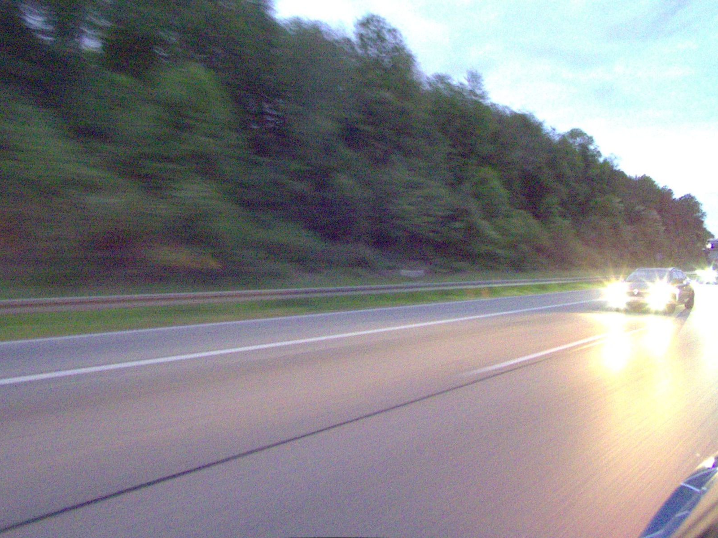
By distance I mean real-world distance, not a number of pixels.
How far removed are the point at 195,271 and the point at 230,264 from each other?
3873 mm

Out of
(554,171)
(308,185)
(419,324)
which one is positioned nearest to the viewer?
(419,324)

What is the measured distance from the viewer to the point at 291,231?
96.0ft

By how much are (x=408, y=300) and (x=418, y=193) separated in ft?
65.8

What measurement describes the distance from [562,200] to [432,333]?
59.2 meters

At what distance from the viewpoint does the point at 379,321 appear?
12.2m

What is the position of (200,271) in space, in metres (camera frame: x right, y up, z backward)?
(-7.65, -0.14, -21.18)

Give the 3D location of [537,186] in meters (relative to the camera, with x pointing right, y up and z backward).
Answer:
(28.17, 12.60, -71.85)

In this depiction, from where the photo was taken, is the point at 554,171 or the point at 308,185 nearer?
the point at 308,185

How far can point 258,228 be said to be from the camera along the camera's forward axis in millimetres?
28944

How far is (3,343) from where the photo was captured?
846 cm

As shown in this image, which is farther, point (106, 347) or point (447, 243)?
point (447, 243)

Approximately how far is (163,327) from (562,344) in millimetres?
8981

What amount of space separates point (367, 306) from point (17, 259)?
14080 mm

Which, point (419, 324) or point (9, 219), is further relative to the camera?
point (9, 219)

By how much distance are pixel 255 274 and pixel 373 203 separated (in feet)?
50.9

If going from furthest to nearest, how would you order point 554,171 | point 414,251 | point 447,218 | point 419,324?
point 554,171
point 447,218
point 414,251
point 419,324

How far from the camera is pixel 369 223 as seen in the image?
103 feet

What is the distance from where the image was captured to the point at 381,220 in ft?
113

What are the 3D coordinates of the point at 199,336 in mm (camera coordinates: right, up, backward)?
(-3424, -1394, -9376)

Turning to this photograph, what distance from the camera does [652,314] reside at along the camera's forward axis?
14.5 meters

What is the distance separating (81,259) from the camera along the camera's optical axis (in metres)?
17.3

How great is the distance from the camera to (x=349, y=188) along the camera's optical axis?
30530 millimetres
